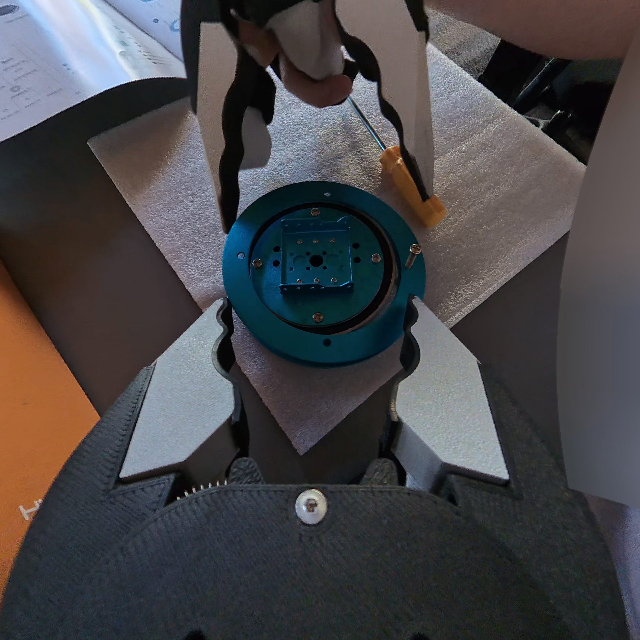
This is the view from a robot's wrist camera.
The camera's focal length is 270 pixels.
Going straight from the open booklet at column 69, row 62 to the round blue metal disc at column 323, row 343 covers 0.269 m.
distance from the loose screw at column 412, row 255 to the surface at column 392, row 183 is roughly 0.086 m
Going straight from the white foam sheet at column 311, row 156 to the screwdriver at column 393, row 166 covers 0.066 m.
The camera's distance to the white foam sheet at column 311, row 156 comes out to 0.215 m.
